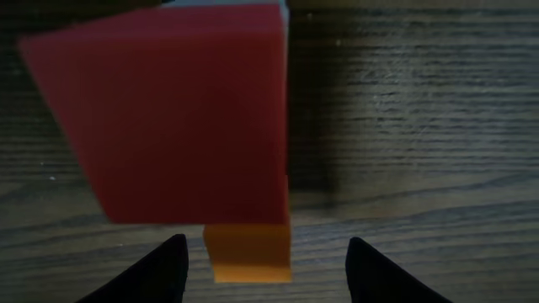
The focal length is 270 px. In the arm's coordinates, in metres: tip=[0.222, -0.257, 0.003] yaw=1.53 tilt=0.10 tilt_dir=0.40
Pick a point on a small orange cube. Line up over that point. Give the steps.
Small orange cube: pixel (248, 252)
Where the gripper would land: (264, 253)
Error right in the image ≈ -0.005 m
Error up in the image ≈ 0.013 m
Image right, in the arm's axes = (cos(yaw), sin(yaw)) = (cos(1.53), sin(1.53)) = (0.041, 0.999)
Image up, in the arm's axes = (-sin(yaw), cos(yaw)) = (-0.999, 0.041)
Move = error right · image right + error up · image up = -0.005 · (0.041, 0.999) + 0.013 · (-0.999, 0.041) = (-0.013, -0.004) m
Goal = tip + move = (0.222, -0.257) + (-0.013, -0.004) = (0.209, -0.261) m
Length of the move = √((-0.013)² + (-0.004)²) = 0.014 m
Lined up to begin with (within 0.02 m)? 0.014 < 0.02, so yes
